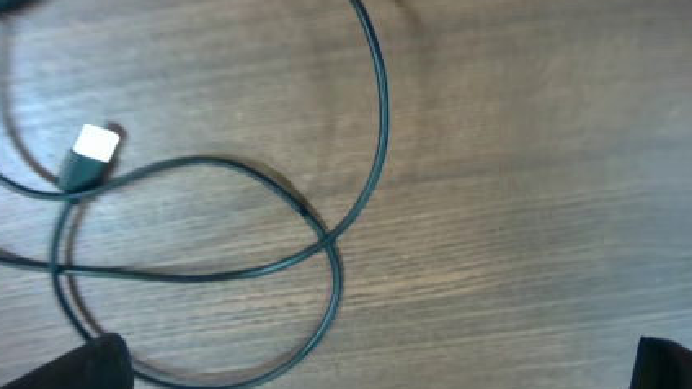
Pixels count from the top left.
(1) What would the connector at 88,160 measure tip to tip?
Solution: 3.0 cm
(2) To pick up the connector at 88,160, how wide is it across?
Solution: 1.8 cm
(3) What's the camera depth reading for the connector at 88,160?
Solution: 22.4 cm
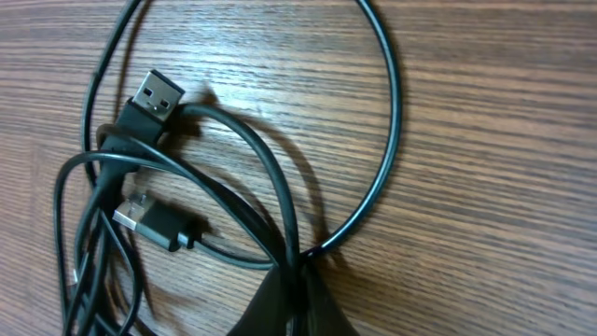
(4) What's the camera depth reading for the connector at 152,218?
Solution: 10.8 cm
